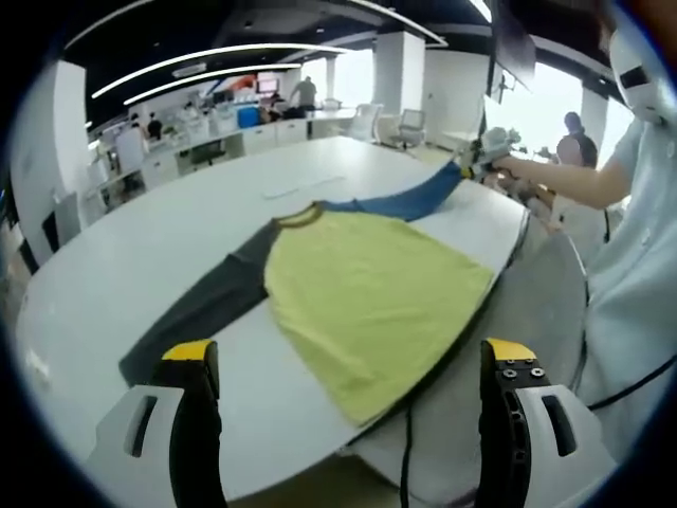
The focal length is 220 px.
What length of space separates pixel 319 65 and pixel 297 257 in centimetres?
857.3

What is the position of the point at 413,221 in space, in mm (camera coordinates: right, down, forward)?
(160, -65, 528)

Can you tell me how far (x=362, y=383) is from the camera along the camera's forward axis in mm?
235

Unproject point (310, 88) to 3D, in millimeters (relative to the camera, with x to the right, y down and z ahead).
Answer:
(-833, -3627, 4101)

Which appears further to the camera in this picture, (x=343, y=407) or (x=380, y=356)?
(x=380, y=356)

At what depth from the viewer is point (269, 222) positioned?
0.508 metres

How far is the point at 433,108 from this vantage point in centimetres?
427.1

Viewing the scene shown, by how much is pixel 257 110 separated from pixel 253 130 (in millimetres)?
282

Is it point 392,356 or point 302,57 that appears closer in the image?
point 392,356

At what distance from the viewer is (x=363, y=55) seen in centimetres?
465.8

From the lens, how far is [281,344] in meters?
0.277

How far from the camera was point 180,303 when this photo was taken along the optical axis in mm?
309

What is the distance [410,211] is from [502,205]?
398 millimetres

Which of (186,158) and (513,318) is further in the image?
(186,158)

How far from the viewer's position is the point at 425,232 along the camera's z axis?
19.43 inches

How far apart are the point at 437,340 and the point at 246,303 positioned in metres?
0.295

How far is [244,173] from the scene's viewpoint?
80.7 cm

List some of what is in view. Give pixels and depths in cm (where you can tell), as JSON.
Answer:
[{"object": "dark grey sleeve", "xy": [196, 312], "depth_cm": 30.0}, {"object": "thin white strip", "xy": [302, 185], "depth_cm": 68.9}, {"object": "white table", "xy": [127, 243]}, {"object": "blue sleeve", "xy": [407, 199], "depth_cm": 61.1}]
